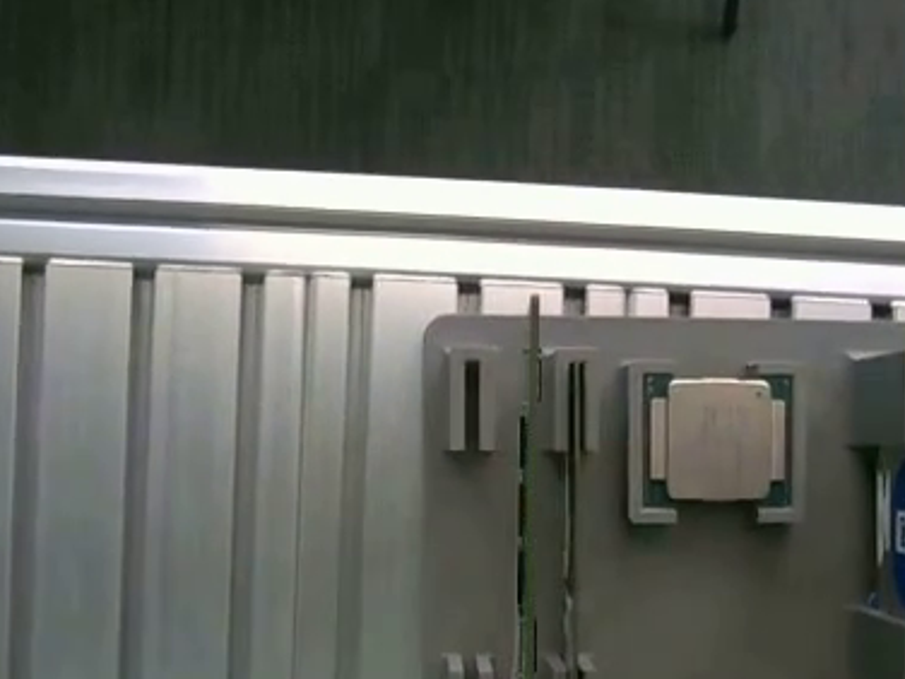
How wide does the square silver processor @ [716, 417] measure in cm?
3.8
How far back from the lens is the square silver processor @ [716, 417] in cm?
33.8
